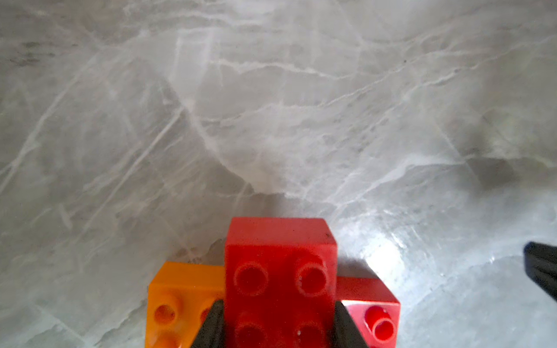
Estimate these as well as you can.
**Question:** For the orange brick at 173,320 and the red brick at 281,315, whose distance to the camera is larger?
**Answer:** The orange brick.

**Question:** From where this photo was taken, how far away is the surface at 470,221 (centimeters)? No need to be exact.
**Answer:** Approx. 14 cm.

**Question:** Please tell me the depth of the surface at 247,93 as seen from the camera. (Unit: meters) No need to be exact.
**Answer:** Approx. 0.12 m.

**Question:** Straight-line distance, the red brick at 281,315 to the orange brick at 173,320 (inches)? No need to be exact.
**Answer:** Approx. 2 in.

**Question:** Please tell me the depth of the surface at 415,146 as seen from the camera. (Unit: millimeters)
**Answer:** Approx. 129 mm.

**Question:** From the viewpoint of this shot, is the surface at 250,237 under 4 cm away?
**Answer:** No.

